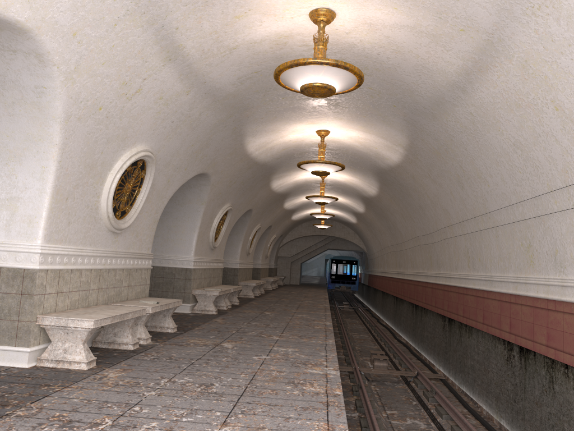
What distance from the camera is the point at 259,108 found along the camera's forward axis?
840 cm

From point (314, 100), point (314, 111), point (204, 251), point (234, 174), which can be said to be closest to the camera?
point (314, 100)

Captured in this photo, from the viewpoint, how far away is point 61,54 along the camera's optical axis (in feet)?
14.1

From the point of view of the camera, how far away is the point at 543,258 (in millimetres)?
6085

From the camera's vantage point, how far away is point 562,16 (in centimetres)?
396

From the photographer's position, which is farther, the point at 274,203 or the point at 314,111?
the point at 274,203

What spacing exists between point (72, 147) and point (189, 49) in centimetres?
169

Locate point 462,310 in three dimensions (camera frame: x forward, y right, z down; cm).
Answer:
(954, 337, 182)

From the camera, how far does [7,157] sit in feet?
16.6

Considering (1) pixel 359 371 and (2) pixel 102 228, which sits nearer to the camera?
(2) pixel 102 228

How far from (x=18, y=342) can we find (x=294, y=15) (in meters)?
4.54

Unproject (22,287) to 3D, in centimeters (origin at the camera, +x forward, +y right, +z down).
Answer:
(503, -268, 73)

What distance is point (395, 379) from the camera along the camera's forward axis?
10.9 metres

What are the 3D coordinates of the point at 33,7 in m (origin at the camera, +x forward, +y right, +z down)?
(3.73, -1.90, -1.56)

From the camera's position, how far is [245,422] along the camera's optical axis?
12.1ft

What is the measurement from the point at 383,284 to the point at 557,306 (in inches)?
655

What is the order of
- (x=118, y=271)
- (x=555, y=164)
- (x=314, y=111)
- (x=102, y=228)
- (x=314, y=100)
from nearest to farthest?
(x=555, y=164) → (x=102, y=228) → (x=118, y=271) → (x=314, y=100) → (x=314, y=111)

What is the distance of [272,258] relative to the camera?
2893 centimetres

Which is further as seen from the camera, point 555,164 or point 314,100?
point 314,100

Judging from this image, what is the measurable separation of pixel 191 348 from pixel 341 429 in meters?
3.39

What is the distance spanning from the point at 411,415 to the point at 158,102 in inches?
247

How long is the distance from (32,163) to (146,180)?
222 centimetres

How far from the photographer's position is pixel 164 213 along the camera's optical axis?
36.2ft
